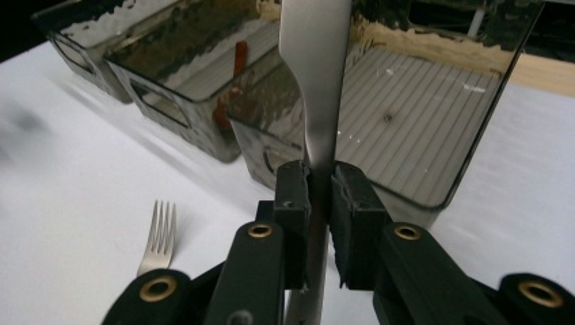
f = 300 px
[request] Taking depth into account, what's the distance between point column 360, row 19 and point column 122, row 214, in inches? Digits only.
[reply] 12.7
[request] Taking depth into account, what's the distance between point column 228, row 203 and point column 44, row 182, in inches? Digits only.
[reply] 8.0
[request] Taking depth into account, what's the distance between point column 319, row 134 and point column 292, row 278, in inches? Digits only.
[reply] 1.8
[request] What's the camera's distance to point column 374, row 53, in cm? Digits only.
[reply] 36.5
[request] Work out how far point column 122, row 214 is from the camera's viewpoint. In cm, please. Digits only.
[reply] 25.8
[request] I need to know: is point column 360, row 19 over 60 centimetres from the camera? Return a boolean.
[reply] False
